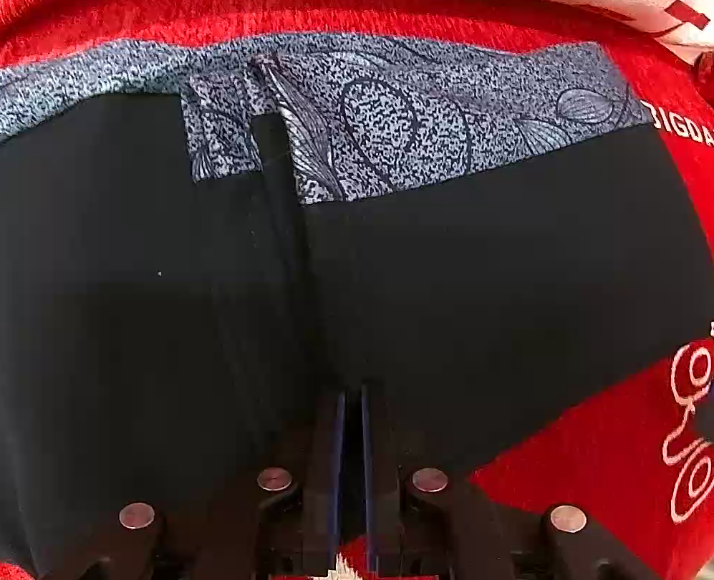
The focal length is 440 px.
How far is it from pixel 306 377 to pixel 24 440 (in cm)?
10.0

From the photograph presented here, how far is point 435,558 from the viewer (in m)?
0.063

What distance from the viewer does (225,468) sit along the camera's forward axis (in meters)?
0.122

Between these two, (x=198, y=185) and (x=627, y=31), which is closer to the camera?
(x=198, y=185)

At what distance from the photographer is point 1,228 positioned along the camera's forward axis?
0.121m

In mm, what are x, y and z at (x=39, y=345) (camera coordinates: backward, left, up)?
(-115, 103, -19)

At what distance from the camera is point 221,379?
0.416ft

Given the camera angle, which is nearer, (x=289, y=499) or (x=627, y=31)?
(x=289, y=499)

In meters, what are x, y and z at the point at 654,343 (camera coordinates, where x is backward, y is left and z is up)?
(-0.165, -0.133, -0.025)

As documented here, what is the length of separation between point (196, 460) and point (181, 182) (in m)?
0.089

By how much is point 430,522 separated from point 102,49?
0.185 m

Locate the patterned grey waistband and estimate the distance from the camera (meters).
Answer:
[408, 119], 0.148 meters

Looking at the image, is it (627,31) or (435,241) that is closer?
(435,241)

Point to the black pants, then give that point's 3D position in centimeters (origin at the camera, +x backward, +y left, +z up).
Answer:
[422,306], at (-14.1, -2.1, -0.5)

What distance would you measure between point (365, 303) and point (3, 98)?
0.167m

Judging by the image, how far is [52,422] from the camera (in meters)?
0.113

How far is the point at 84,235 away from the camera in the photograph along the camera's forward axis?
0.124 metres

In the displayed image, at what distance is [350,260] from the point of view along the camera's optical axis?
13.6 centimetres

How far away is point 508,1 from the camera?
0.248 metres
